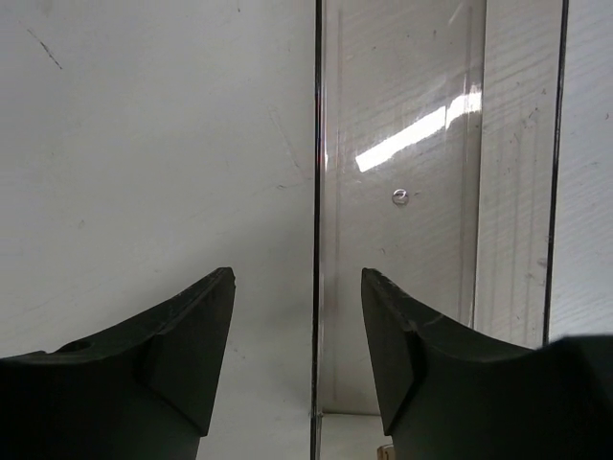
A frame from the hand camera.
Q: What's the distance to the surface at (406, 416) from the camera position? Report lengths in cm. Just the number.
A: 8.1
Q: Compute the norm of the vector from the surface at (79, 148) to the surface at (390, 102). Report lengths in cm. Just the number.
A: 15.7
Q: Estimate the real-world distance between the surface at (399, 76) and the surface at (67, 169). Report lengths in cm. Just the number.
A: 17.2
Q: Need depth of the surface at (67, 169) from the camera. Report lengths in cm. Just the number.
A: 19.0
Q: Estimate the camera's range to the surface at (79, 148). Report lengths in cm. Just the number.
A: 18.8
